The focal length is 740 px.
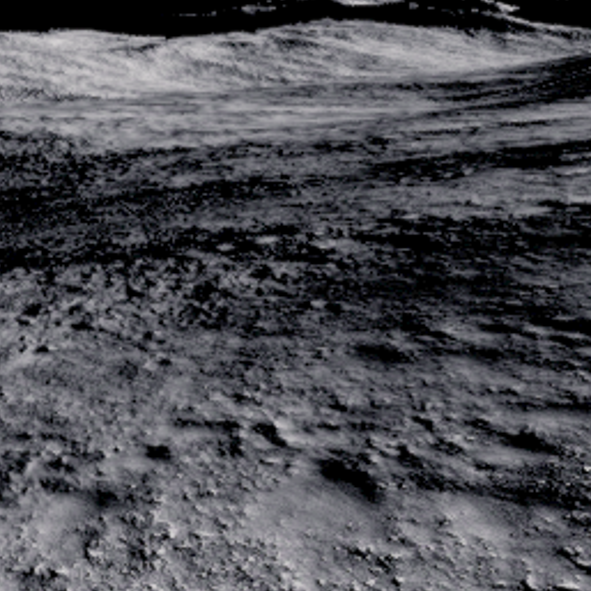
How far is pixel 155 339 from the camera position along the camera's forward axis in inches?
557

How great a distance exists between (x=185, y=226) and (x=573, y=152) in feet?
50.5

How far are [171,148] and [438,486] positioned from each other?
238ft

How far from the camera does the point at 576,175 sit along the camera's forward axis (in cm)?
2492

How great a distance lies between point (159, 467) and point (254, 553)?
2333 millimetres

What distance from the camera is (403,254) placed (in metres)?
18.2

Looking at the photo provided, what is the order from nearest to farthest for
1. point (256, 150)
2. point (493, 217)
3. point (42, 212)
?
point (493, 217)
point (42, 212)
point (256, 150)

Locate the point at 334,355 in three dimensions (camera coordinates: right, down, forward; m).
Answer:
(0.59, 0.98, 11.54)

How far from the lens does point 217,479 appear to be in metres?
7.62

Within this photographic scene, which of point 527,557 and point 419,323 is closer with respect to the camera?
point 527,557

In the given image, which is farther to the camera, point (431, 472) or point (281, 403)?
point (281, 403)

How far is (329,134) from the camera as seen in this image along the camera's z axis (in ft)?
224

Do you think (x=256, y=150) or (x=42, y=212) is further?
(x=256, y=150)

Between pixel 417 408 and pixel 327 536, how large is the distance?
122 inches

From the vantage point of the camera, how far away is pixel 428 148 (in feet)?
150

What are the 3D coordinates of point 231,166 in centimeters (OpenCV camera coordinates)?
(-459, -842, 5310)

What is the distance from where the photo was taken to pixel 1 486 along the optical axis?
26.1 ft

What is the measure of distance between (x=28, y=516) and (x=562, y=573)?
508 cm

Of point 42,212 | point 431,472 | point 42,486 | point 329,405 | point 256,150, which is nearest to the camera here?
point 431,472

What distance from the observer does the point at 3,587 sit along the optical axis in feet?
19.1

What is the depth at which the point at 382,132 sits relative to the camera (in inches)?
2477

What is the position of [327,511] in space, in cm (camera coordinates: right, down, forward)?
(30, 204, 670)

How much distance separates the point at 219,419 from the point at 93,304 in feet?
32.8
